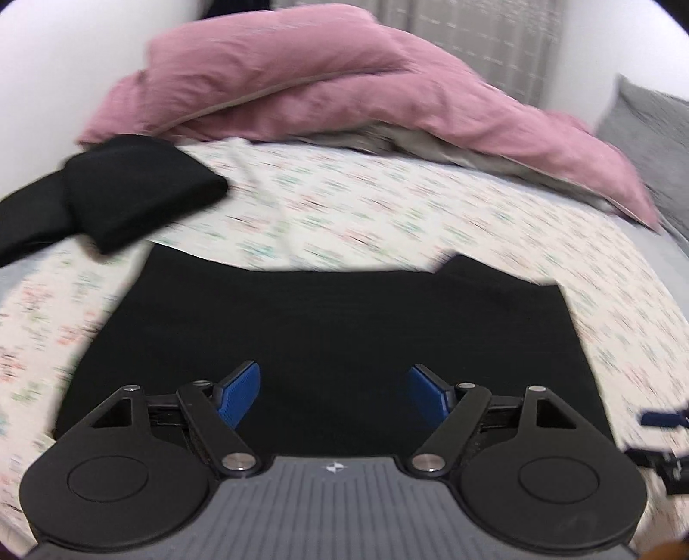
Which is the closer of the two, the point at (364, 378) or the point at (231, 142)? The point at (364, 378)
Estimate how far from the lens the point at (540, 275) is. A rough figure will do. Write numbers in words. Three hundred ninety-one millimetres
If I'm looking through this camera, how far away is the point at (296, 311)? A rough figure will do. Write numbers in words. Two hundred ninety-five millimetres
